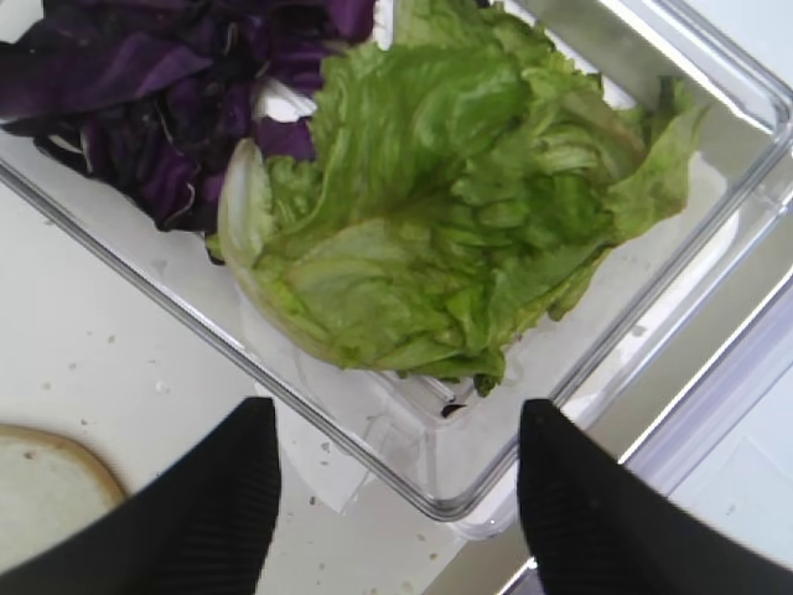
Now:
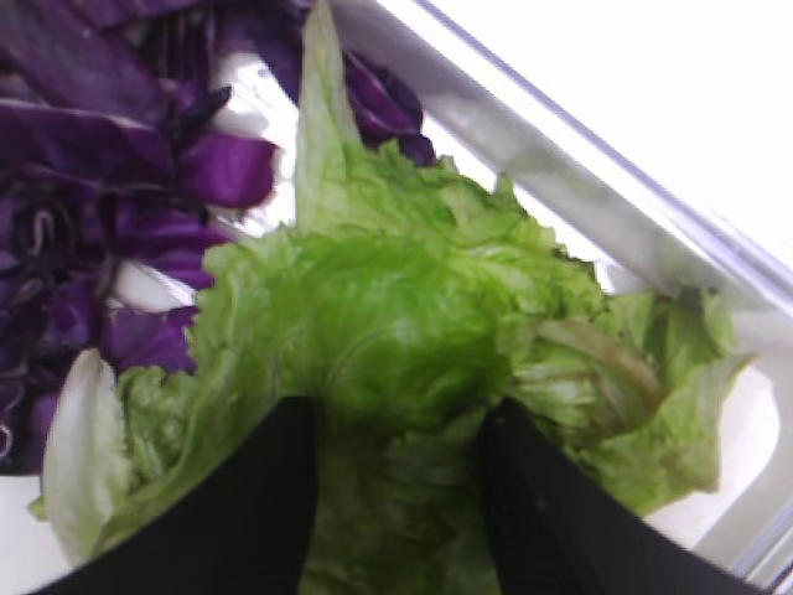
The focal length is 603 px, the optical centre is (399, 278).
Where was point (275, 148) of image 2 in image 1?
[376, 2]
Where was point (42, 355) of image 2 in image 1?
[217, 138]
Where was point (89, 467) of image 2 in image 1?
[247, 217]
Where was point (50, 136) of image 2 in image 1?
out of view
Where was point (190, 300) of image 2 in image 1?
[310, 111]
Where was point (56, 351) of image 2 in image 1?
[225, 137]
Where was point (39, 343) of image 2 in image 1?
[214, 130]
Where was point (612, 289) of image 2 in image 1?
[614, 107]
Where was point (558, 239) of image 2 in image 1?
[576, 67]
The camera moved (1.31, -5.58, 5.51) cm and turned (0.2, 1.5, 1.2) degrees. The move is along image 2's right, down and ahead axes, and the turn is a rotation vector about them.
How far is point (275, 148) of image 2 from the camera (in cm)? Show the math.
Same point in image 1: (376, 2)
Lens distortion: small
Without the rotation = (376, 2) rotated by (-0.2, -1.5, -1.2) degrees = (354, 5)
Disparity in y = 5 - 148 = -143 px
Pixels from centre = 5 - 278 = -273 px
Depth = (focal length × move down - pixels from centre × move ahead) / disparity = (603 × (-5.58) - (-273) × 5.51) / (-143) = (-3364.74 - (-1504.23)) / (-143) = -1860.51 / (-143) = 13.0 cm
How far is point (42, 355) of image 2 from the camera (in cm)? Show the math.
Same point in image 1: (217, 138)
Lens distortion: small
Without the rotation = (217, 138) rotated by (-0.2, -1.5, -1.2) degrees = (197, 143)
Disparity in y = 143 - 355 = -212 px
Pixels from centre = 143 - 278 = -135 px
Depth = (focal length × move down - pixels from centre × move ahead) / disparity = (603 × (-5.58) - (-135) × 5.51) / (-212) = (-3364.74 - (-743.85)) / (-212) = -2620.89 / (-212) = 12.4 cm
